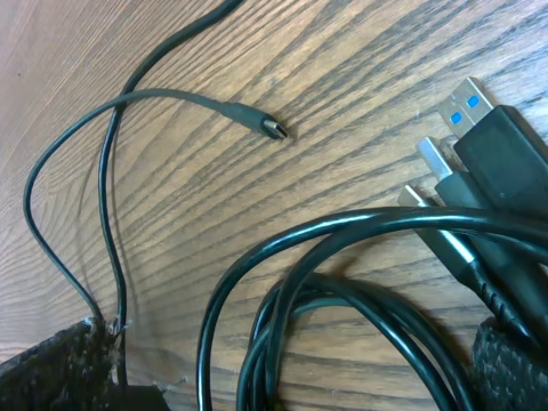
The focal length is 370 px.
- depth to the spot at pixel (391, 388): 11 cm
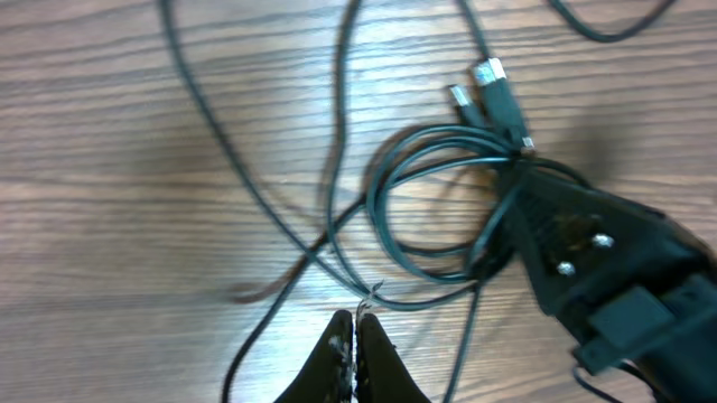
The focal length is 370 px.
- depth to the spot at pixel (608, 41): 23 cm
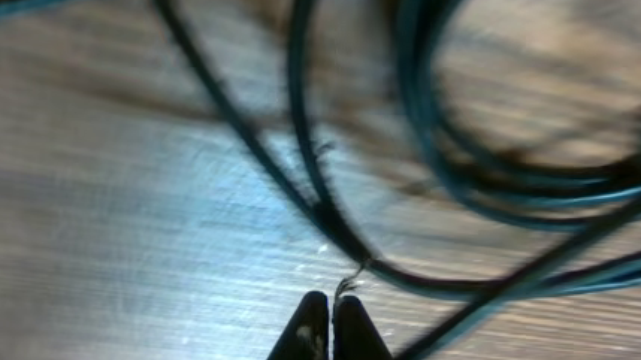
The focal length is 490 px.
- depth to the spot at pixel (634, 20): 10 cm
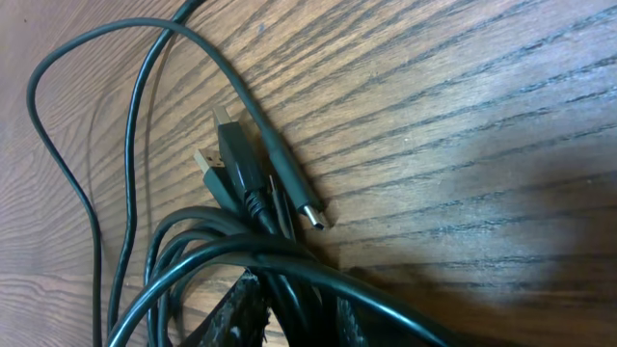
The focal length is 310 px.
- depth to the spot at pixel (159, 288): 9 cm
